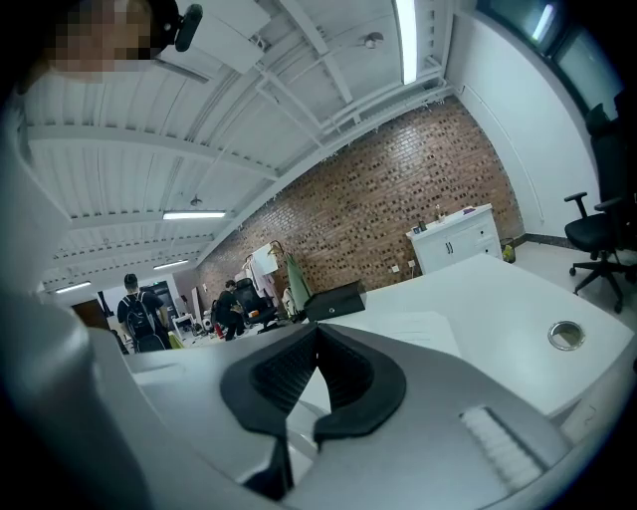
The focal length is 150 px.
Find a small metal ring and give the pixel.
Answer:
(566, 336)

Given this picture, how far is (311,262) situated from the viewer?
2596 mm

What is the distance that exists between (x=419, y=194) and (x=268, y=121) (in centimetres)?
220.1

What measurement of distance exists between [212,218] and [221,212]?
1.039m

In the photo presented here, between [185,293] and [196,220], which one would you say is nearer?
[196,220]

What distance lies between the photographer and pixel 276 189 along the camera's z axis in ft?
8.807

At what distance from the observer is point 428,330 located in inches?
10.28

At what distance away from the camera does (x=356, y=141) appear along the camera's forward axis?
1944 mm

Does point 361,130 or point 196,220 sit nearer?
point 361,130

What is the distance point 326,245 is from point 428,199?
1621 mm

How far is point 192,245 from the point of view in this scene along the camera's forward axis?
3884 mm

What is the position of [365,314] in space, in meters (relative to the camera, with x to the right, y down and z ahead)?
(0.153, 0.211, 0.462)

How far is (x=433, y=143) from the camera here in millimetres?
1494

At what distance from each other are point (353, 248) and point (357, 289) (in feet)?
5.760

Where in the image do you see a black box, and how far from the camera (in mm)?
(335, 300), 528 mm

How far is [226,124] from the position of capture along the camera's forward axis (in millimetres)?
1289

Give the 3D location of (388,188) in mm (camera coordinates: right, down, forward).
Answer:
(955, -849, 1880)

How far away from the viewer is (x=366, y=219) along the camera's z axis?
2083mm

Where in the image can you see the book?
(418,324)

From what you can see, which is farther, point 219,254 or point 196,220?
point 219,254
